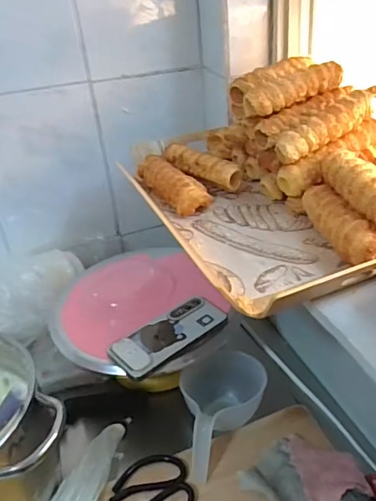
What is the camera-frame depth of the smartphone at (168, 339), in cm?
68.0
